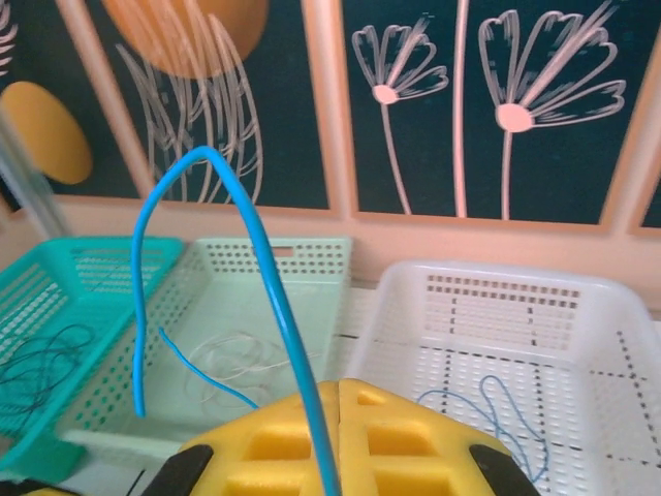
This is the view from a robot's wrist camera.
How far away from the viewer does pixel (542,275) sit, in mm? A rough figure will do. Format: JSON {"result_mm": 449}
Of pixel (255,198) and pixel (96,421), which has the smaller depth? Format: JSON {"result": "pixel (96,421)"}
How far are pixel (45,464) and pixel (255,198) from each other, in mm? A rough figure will do. Format: JSON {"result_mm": 413}
At what distance from the camera does pixel (45,464) appear, in mm? A rough figure will do. Format: JSON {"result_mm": 398}
Looking at this photo, is pixel (448,455) or pixel (559,138) farther from where the picture was taken? Format: JSON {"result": "pixel (559,138)"}
